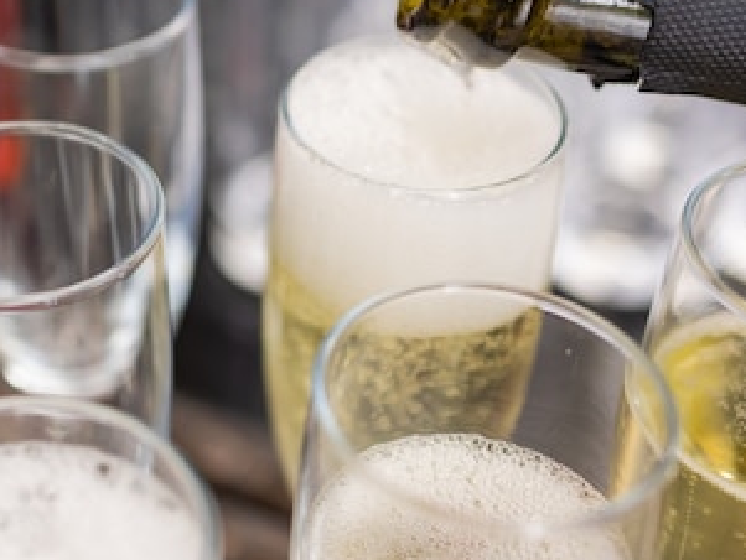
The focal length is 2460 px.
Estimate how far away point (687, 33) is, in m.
0.390
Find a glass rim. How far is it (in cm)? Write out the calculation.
Location: (558, 308)
Edge pixels: (315, 377), (677, 437)
Apparent size = sqrt((677 - 315)^2 + (437 - 377)^2) = 367 px
True size: about 5.5 cm
Distance = focal length * true size / apparent size = 2460 * 5.5 / 367 = 36.9 cm
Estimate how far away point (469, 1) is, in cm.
40.1
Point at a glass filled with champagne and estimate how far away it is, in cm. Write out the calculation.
Location: (400, 199)
Edge pixels: (271, 422), (509, 65)
Apparent size = sqrt((509 - 271)^2 + (422 - 65)^2) = 429 px
True size: about 7.7 cm
Distance = focal length * true size / apparent size = 2460 * 7.7 / 429 = 44.2 cm
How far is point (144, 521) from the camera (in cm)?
36.0
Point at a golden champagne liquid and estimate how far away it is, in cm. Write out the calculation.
Location: (392, 372)
Edge pixels: (263, 355), (526, 385)
Apparent size = sqrt((526 - 263)^2 + (385 - 355)^2) = 265 px
True size: about 4.4 cm
Distance = focal length * true size / apparent size = 2460 * 4.4 / 265 = 40.8 cm
